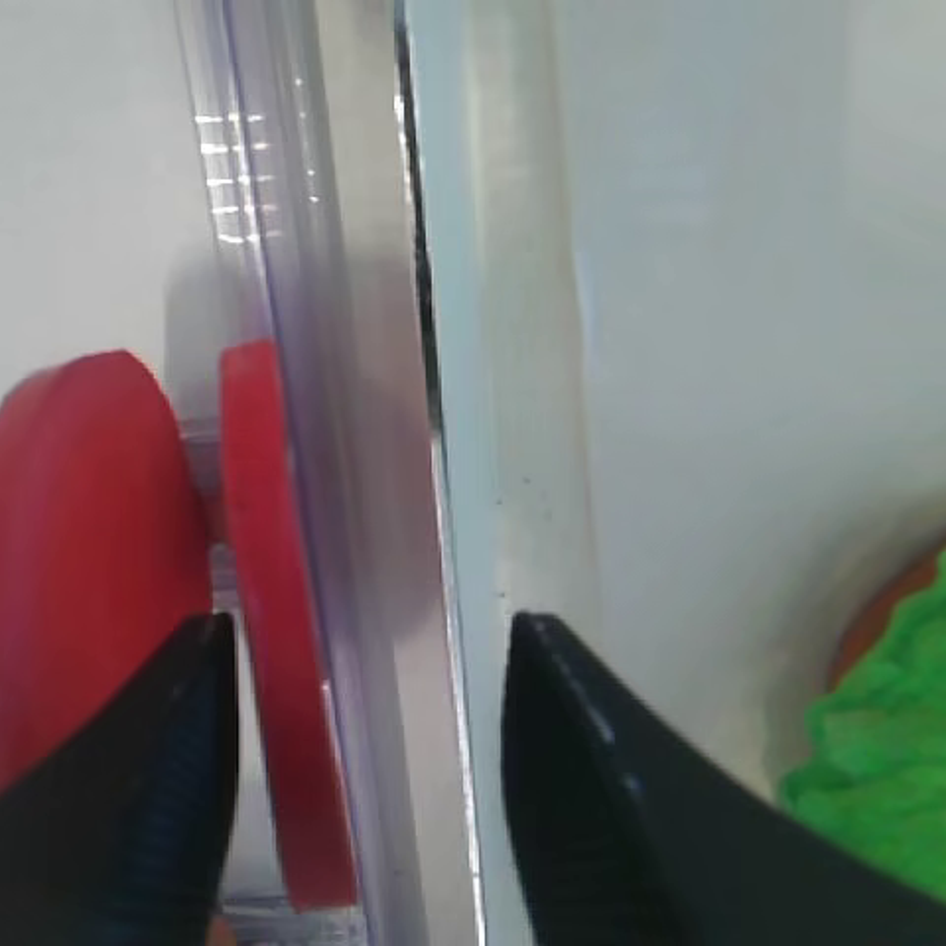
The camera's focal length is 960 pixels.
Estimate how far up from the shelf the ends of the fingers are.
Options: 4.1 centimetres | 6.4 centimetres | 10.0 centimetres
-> 6.4 centimetres
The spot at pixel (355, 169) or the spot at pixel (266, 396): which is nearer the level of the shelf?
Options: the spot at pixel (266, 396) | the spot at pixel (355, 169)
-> the spot at pixel (355, 169)
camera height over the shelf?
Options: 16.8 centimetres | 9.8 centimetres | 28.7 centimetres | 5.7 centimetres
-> 16.8 centimetres
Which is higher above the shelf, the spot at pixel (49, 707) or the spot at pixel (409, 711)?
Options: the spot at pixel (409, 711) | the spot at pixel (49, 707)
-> the spot at pixel (49, 707)
